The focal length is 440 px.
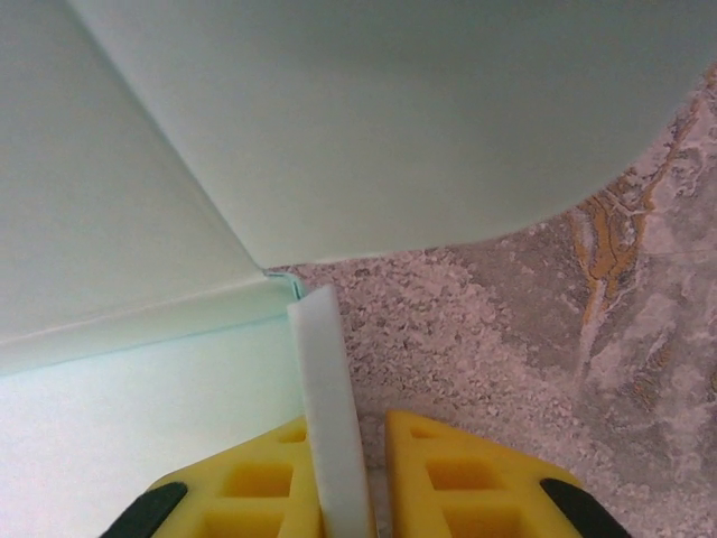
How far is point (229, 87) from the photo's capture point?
10.6 cm

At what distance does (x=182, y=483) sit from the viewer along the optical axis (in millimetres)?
64

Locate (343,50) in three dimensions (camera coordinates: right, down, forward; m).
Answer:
(-0.004, -0.052, 0.104)

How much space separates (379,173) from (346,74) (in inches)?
0.99

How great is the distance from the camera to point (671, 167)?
10.2 centimetres

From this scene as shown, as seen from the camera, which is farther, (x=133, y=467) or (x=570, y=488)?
(x=133, y=467)

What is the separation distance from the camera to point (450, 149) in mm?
103

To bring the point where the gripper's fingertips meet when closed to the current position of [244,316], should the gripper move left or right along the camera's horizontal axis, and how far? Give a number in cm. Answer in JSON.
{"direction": "left", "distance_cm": 2.8}

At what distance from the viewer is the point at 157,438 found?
0.10 meters

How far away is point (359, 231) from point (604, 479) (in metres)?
0.08

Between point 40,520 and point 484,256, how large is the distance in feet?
0.40

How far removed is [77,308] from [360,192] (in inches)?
2.91

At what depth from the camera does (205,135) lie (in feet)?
0.34

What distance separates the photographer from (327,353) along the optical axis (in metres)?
0.07

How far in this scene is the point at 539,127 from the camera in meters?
0.10

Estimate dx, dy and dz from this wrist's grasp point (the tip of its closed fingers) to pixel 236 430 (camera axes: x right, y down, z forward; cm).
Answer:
(-3.0, 0.2, 0.9)

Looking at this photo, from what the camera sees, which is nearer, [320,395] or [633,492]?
[320,395]

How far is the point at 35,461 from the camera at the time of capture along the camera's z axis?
0.10 metres

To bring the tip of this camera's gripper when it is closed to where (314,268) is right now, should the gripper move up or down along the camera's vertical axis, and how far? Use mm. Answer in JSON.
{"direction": "up", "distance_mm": 36}

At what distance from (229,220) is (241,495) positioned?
0.06 meters

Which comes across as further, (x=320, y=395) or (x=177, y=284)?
(x=177, y=284)

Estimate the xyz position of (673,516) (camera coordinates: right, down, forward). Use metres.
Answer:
(0.070, 0.055, 0.096)

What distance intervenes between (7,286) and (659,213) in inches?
6.20

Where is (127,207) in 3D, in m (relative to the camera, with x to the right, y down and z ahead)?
(-0.056, -0.015, 0.105)

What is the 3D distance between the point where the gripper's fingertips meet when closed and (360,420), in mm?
7
